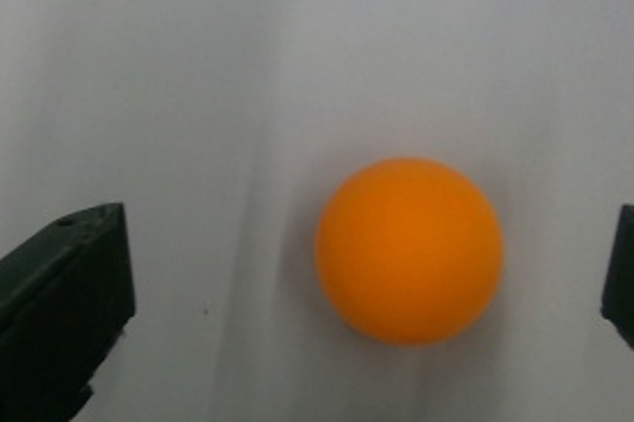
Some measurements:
Operator: I'd like to know the width of the orange ball. I need it in cm. Just the number.
Robot: 3.8
Operator: From the camera, how far is the orange ball, in cm? Just the number.
Robot: 9.4
